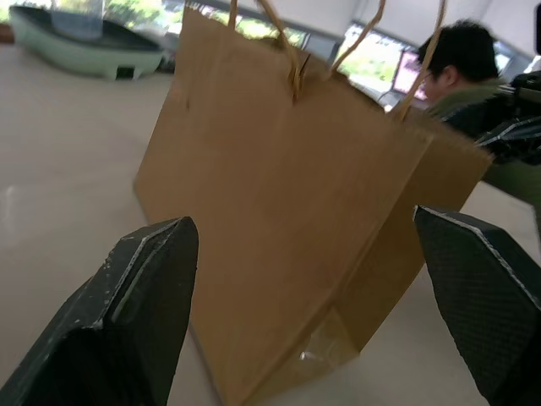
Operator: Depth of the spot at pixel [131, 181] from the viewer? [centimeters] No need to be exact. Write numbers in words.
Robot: Thirty centimetres.
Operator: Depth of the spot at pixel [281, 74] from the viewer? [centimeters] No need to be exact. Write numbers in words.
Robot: Seventeen centimetres.
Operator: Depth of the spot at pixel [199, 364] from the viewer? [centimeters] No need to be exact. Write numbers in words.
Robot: Eighteen centimetres.
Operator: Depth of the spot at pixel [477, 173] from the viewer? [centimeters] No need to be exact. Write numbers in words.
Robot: Fourteen centimetres.
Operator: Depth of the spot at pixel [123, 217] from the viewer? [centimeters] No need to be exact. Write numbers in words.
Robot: Twenty-five centimetres.
